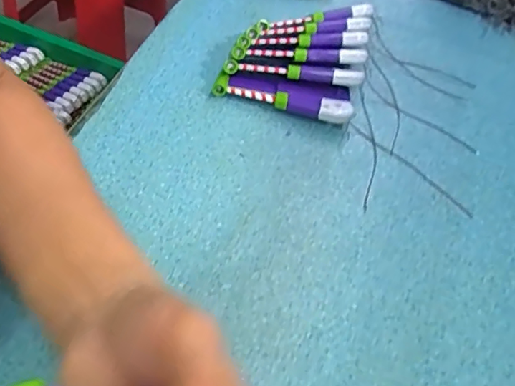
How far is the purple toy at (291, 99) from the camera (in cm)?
45.7
